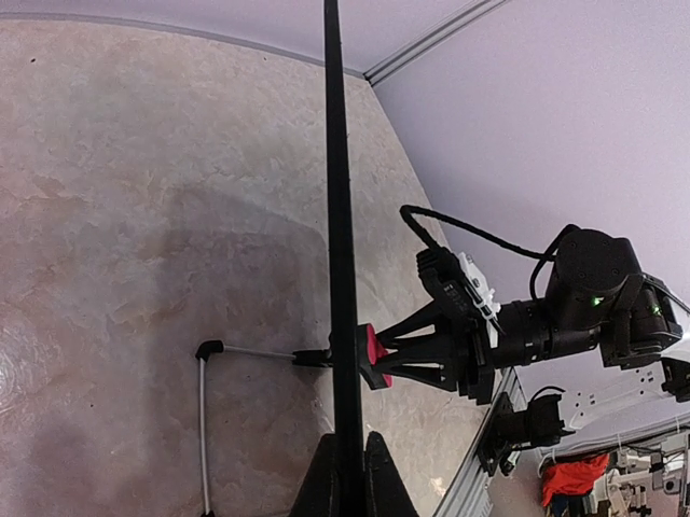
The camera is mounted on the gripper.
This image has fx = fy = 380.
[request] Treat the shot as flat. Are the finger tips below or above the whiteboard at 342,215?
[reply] below
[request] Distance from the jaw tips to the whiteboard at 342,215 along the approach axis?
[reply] 3.3 centimetres
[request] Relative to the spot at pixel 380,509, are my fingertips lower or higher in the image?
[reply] higher
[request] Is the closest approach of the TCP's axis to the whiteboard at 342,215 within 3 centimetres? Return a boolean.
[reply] false
